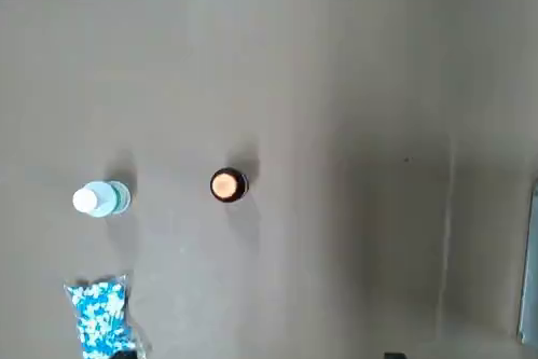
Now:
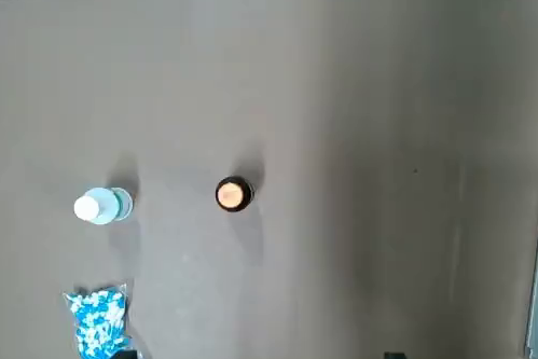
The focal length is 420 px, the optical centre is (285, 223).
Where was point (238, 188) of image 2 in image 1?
[233, 179]
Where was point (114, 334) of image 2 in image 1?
[115, 325]
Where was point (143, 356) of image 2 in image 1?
[143, 345]
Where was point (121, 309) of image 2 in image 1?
[121, 301]
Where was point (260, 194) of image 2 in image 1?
[255, 185]
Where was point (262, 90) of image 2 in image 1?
[255, 83]
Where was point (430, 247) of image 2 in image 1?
[422, 235]
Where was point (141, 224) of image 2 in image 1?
[139, 217]
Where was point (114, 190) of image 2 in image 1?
[112, 183]
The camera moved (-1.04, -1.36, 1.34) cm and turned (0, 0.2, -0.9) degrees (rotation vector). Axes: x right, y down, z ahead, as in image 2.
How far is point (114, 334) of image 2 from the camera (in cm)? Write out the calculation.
In image 1: (115, 325)
Lens distortion: small
With the camera's turn undone = (115, 325) rotated by (0, -0.2, 0.9) degrees = (112, 322)
Shift in y = 322 - 334 = -12 px
Pixels from centre = 322 - 223 = 99 px
Depth = (focal length * move down - pixels from centre * move ahead) / shift = (420 * (-1.36) - 99 * 1.34) / (-12) = (-571.2 - 132.66) / (-12) = -703.86 / (-12) = 58.7 cm
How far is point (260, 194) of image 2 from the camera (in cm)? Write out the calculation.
In image 1: (255, 185)
Lens distortion: small
With the camera's turn undone = (255, 185) rotated by (0, -0.2, 0.9) degrees = (254, 185)
Shift in y = 185 - 194 = -9 px, too small to triangulate
Depth: about 59.2 cm
